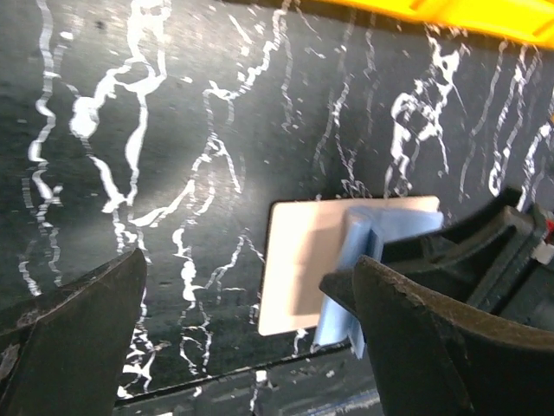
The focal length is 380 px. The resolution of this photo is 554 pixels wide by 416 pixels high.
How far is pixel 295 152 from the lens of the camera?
25.1 centimetres

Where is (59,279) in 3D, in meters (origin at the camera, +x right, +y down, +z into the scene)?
(-0.122, 0.040, 0.201)

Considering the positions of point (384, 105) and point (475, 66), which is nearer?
point (384, 105)

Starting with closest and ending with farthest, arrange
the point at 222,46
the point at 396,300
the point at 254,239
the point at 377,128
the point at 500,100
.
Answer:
the point at 396,300 < the point at 222,46 < the point at 254,239 < the point at 377,128 < the point at 500,100

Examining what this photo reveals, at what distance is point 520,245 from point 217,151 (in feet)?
0.538

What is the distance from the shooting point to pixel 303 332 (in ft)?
1.009

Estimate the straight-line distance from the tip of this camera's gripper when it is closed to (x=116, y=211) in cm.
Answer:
9.8

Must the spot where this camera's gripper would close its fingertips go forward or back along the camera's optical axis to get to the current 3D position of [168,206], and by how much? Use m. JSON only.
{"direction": "forward", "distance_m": 0.071}

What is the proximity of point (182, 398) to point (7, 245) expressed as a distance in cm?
16.4

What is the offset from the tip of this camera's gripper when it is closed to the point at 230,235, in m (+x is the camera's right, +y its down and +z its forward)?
(-0.018, -0.001, 0.098)

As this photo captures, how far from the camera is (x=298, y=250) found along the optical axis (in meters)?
0.273

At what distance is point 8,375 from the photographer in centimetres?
6.1

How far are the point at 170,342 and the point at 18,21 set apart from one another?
202mm

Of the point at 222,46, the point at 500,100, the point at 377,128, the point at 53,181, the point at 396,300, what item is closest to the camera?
the point at 396,300

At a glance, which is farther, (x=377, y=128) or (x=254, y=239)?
(x=377, y=128)

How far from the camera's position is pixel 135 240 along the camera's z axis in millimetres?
216

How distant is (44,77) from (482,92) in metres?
0.322

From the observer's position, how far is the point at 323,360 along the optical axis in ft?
1.093

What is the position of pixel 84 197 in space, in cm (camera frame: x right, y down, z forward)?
(-10.4, -0.6, 19.5)

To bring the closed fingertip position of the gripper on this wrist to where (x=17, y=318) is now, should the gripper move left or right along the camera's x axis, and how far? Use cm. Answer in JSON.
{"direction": "left", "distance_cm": 4.2}

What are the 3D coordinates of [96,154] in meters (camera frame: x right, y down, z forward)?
(-0.095, -0.028, 0.191)

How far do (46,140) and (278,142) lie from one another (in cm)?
13.2

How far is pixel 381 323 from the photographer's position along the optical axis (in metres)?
0.112

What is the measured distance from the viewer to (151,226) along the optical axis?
218 millimetres

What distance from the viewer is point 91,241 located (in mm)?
203

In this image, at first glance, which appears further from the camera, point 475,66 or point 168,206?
point 475,66

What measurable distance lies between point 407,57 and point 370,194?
0.333ft
